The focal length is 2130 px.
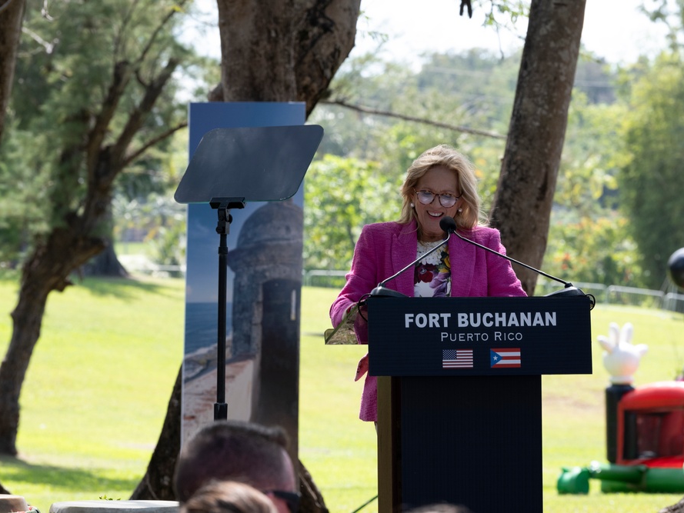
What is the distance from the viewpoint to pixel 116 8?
86.1ft

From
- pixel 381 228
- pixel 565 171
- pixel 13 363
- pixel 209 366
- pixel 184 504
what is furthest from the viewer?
pixel 565 171

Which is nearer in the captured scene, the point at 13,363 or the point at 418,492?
the point at 418,492

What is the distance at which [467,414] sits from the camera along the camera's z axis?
6.10 metres

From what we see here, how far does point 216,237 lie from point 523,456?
5624mm

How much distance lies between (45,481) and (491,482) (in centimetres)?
1837

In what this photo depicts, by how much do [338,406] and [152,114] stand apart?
63.2ft

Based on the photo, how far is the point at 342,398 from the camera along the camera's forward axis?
50.8 metres

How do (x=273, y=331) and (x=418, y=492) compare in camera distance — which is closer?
(x=418, y=492)

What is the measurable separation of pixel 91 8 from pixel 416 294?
19.3 m

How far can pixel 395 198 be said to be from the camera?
76.8 metres

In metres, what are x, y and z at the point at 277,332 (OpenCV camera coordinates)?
(-0.37, 0.43, 12.12)

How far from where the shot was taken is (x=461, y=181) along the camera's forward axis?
7.33 m

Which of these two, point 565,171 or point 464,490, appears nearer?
point 464,490

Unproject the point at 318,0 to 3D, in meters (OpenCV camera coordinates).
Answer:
(-0.15, -1.70, 14.15)

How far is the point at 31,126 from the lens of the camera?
2938 cm

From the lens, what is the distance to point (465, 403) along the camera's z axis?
610 cm

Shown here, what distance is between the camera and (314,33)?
46.2 feet

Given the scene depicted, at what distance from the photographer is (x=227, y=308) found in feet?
39.3

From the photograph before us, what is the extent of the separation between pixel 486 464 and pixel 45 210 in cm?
2242

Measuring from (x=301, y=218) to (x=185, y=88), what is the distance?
18.3 meters

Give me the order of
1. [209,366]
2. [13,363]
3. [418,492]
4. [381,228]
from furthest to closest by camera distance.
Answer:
1. [13,363]
2. [209,366]
3. [381,228]
4. [418,492]

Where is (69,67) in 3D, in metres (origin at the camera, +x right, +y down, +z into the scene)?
(-3.40, -2.36, 26.59)
